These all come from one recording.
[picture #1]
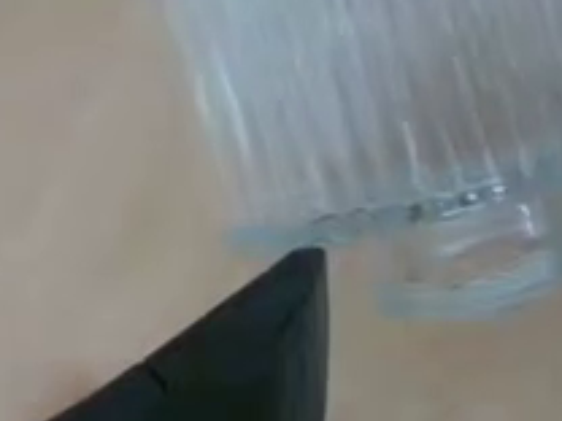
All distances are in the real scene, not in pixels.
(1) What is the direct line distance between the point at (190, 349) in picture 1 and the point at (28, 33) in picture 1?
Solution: roughly 8.5 cm
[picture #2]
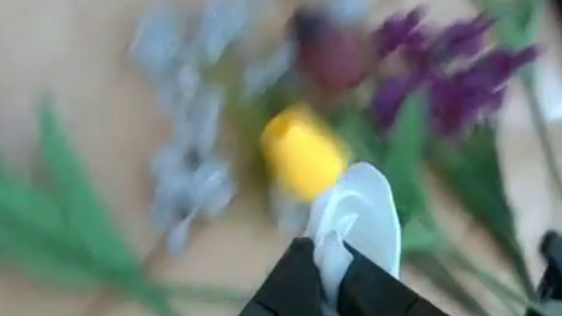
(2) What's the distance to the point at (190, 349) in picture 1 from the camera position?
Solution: roughly 8.0 cm
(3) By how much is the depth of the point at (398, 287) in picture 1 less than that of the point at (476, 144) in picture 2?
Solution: 20.9 cm
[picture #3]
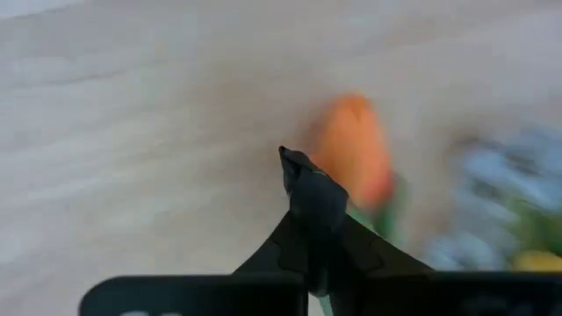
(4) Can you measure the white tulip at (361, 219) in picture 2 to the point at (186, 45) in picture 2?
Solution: roughly 15.0 cm
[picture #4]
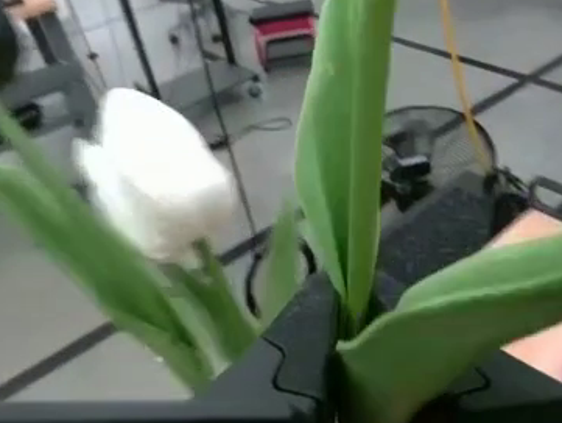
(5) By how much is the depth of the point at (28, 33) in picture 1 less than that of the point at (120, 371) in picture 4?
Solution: 145.1 cm
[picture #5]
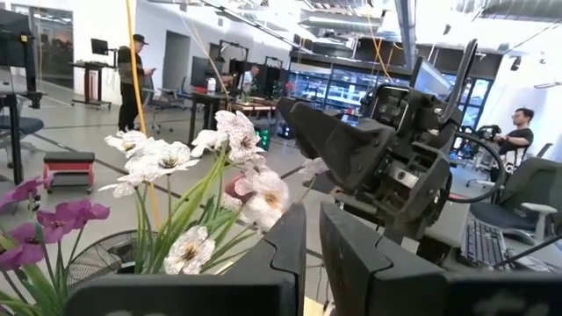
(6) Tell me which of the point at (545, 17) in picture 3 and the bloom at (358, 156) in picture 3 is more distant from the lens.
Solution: the point at (545, 17) in picture 3
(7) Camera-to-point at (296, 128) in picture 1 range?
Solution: roughly 13.9 cm
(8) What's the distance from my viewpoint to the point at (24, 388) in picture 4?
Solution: roughly 161.9 cm
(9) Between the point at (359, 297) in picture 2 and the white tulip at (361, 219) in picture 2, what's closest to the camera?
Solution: the point at (359, 297) in picture 2
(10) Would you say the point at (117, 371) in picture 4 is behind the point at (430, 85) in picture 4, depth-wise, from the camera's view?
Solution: no
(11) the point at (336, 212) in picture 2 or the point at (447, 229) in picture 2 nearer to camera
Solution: the point at (336, 212) in picture 2
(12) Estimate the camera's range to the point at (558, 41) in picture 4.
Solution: roughly 288.4 cm
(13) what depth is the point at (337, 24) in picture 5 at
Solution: roughly 505.5 cm
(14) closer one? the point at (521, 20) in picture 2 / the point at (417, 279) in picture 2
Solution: the point at (417, 279) in picture 2
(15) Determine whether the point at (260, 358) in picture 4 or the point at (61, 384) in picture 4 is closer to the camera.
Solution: the point at (260, 358) in picture 4
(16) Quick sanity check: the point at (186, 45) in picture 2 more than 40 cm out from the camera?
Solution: no
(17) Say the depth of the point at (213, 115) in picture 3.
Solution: roughly 12.8 cm
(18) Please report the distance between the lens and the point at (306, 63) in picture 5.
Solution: roughly 534.3 cm
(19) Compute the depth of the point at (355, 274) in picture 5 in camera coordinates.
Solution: roughly 6.8 cm
